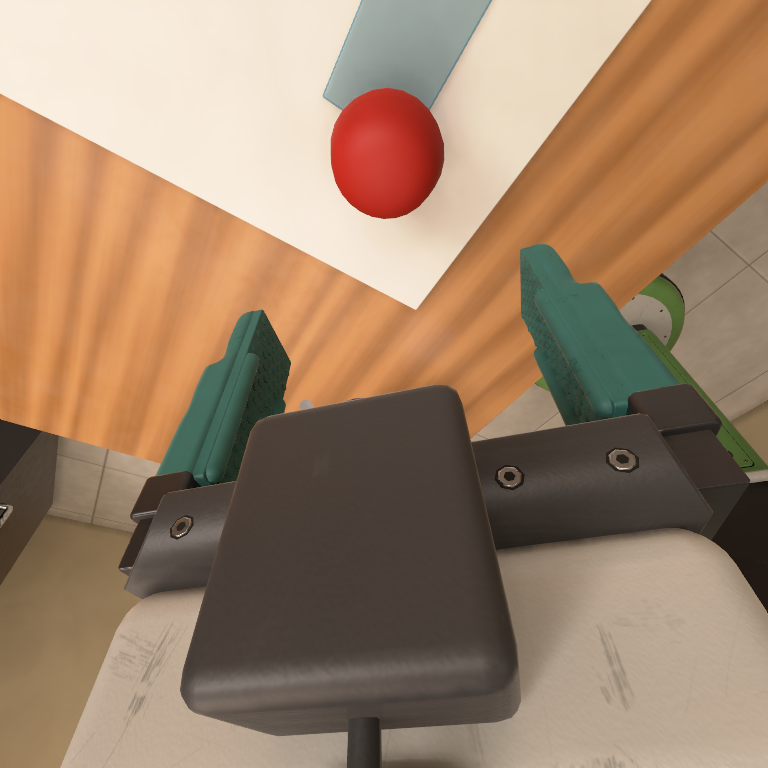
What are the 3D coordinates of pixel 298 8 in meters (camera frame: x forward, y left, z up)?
(0.291, 0.061, 0.270)

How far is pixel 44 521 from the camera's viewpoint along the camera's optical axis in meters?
2.446

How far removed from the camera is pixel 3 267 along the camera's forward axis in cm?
42.6

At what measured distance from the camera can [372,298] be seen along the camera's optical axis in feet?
1.511

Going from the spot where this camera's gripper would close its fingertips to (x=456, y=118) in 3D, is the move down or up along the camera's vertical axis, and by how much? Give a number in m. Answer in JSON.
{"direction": "up", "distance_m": 0.194}

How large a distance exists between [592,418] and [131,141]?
422 mm

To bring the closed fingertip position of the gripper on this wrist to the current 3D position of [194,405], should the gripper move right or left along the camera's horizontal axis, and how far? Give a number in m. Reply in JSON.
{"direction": "left", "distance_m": 0.060}

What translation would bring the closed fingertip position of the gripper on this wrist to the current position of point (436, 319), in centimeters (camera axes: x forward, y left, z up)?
(32.6, -5.9, 4.9)

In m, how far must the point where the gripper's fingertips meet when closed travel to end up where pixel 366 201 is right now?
0.176

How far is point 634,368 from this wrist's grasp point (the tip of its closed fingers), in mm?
88

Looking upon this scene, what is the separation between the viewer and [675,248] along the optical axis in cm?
42.7

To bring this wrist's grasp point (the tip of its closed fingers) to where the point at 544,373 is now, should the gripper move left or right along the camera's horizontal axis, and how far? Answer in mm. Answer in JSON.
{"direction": "right", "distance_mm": 47}

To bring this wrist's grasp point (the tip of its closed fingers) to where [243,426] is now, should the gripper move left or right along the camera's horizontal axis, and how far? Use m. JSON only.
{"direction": "left", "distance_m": 0.046}

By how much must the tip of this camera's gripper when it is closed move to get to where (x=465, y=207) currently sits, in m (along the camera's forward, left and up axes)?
(0.233, -0.075, 0.141)

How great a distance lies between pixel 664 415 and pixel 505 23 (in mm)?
352

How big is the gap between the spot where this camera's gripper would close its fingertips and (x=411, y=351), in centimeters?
36.0

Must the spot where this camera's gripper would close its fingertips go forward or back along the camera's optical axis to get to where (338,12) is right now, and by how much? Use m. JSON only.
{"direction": "forward", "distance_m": 0.137}

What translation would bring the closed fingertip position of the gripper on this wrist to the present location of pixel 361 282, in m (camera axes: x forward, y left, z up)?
(0.291, 0.029, 0.084)

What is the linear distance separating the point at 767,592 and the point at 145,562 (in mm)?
795

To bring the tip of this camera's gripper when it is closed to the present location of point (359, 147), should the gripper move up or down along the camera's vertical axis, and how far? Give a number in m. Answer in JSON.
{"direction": "up", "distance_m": 0.129}
